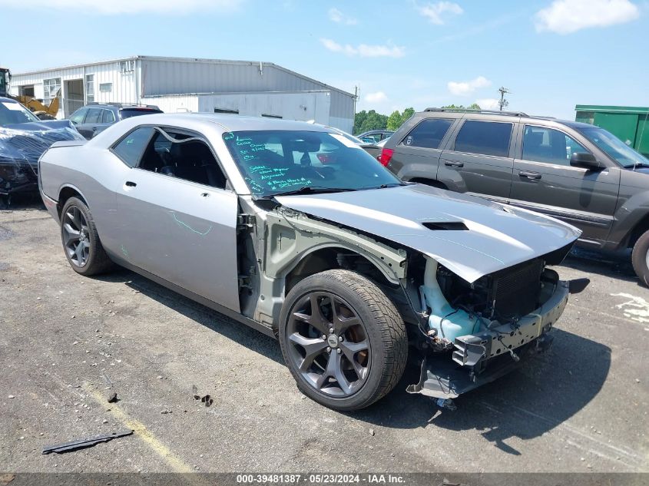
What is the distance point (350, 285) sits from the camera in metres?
3.04

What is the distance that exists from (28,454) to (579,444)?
2.94 m

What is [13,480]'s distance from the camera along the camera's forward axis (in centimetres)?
251

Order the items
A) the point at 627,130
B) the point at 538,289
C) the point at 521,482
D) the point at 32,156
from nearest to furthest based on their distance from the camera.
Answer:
1. the point at 521,482
2. the point at 538,289
3. the point at 32,156
4. the point at 627,130

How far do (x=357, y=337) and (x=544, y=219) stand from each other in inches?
68.8

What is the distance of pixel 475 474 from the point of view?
269 cm

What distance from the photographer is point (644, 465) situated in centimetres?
282

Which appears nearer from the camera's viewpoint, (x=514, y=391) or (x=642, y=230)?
(x=514, y=391)

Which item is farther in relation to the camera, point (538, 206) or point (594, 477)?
point (538, 206)

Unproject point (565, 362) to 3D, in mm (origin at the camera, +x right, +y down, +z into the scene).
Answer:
(1813, 901, 4012)

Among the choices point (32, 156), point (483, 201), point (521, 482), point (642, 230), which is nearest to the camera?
point (521, 482)

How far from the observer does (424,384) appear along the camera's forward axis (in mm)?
2910

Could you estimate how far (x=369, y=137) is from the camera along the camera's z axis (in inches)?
854

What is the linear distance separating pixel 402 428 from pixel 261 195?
1.71 metres

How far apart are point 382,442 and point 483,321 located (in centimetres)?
87

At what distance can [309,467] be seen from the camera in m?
2.70

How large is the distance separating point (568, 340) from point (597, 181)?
8.96 ft

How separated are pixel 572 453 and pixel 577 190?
431cm

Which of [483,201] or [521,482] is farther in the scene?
[483,201]

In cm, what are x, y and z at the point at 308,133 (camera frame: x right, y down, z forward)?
(-14, -92, 449)

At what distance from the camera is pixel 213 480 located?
8.48 ft

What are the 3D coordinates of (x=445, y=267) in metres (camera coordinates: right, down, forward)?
(0.66, 0.14, 2.94)

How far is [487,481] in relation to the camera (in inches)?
104
